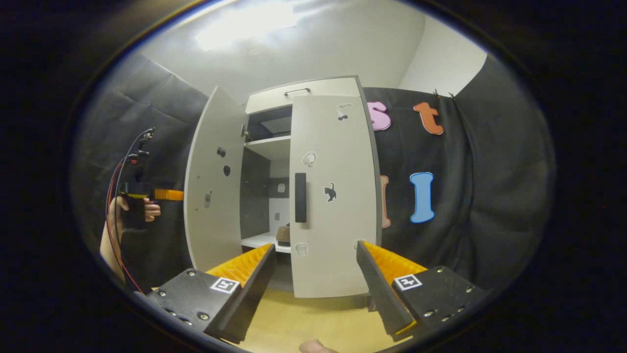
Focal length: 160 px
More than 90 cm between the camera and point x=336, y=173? nope
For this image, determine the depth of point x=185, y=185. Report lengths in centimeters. 30.4 cm
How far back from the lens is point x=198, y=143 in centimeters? 34.2 cm
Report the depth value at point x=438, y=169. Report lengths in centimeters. 69.8 cm
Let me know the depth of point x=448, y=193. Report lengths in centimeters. 66.4 cm
